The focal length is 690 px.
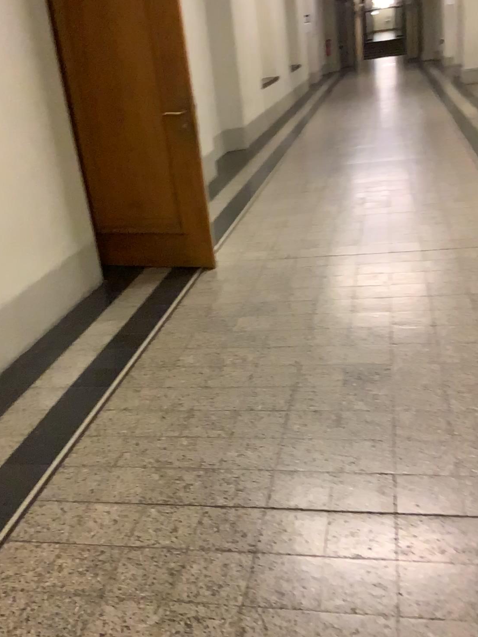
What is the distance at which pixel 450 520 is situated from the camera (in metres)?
2.06

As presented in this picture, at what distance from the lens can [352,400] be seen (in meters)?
2.78

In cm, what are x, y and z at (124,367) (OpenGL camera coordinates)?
(-55, -23, -329)

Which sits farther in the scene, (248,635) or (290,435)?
(290,435)

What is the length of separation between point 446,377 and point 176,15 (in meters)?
2.71

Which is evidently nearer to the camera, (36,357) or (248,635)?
(248,635)

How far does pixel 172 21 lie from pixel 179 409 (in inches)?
98.4

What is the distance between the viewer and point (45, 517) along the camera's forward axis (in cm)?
228

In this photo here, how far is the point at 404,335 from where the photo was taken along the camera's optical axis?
10.8ft

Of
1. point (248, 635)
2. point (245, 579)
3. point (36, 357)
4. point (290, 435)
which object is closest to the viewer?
point (248, 635)

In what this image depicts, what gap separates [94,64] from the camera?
4.36m

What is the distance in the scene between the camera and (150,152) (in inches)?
174

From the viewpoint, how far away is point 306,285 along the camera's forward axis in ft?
13.3

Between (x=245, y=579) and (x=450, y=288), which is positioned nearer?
(x=245, y=579)

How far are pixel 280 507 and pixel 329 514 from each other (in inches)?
6.2

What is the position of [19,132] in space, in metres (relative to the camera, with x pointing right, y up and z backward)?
(-1.18, 1.00, -3.69)

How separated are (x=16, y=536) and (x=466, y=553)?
136 cm

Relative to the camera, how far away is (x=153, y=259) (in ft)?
15.6

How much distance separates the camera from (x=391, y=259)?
4.30 meters

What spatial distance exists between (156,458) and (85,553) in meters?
0.52

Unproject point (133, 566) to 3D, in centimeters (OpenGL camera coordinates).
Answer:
(-31, -72, -202)

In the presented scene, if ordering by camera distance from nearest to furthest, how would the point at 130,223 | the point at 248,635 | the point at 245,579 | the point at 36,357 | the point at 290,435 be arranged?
the point at 248,635, the point at 245,579, the point at 290,435, the point at 36,357, the point at 130,223

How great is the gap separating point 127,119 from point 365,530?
126 inches
